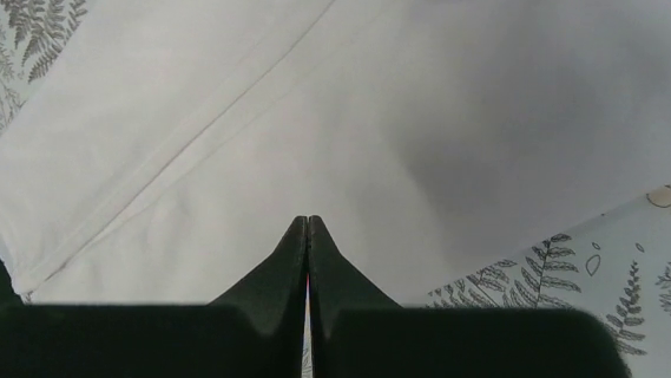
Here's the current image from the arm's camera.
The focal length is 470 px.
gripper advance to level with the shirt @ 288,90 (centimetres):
8.6
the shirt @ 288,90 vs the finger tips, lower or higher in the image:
higher
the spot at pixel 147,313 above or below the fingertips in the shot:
below
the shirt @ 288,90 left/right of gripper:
left
